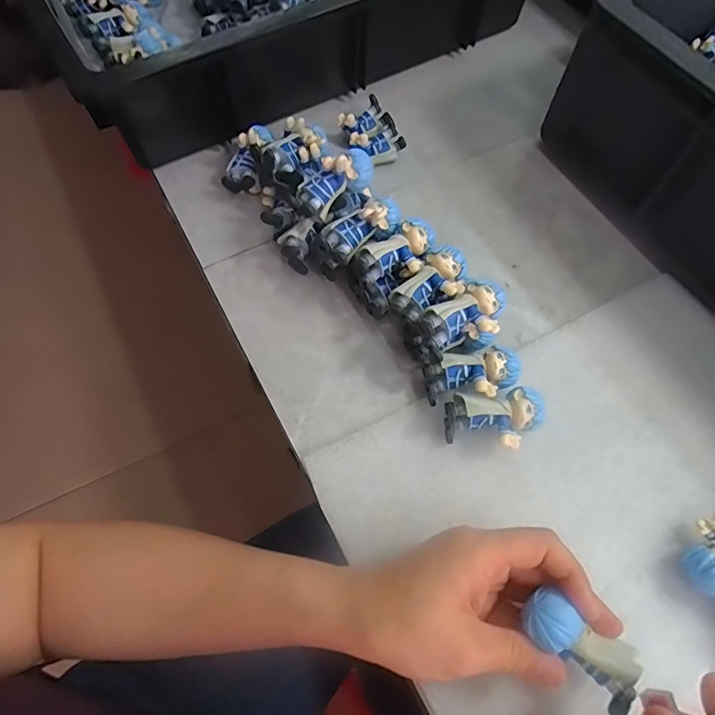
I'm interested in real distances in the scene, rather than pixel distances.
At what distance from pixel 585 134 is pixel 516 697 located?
15.85 inches

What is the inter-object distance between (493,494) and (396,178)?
0.261 metres

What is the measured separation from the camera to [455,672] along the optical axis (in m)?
0.218

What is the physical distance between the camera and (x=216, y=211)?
398 millimetres

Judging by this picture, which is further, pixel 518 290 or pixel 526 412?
pixel 518 290

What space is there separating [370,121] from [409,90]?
0.078 metres

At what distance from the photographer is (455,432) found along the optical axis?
1.013 feet

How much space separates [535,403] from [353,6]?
330 mm

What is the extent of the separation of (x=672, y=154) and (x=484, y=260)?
0.142 metres

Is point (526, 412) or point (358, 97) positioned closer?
point (526, 412)

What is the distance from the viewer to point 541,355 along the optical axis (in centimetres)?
34.2

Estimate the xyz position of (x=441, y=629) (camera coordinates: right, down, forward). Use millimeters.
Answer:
(38, 121, 218)

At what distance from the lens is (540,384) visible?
33.2cm

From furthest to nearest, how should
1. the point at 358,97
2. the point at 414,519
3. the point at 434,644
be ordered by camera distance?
1. the point at 358,97
2. the point at 414,519
3. the point at 434,644

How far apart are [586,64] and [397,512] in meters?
0.358

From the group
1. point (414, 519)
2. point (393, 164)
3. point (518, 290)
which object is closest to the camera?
point (414, 519)

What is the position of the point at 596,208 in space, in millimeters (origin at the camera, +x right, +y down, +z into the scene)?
(200, -125, 410)

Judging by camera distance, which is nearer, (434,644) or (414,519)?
(434,644)

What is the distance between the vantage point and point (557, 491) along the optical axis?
0.997 ft

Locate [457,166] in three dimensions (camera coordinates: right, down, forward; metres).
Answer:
(0.087, -0.165, 0.423)

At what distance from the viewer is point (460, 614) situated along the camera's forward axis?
0.224 metres

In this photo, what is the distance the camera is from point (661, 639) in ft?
0.888

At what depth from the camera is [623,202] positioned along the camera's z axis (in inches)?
15.14
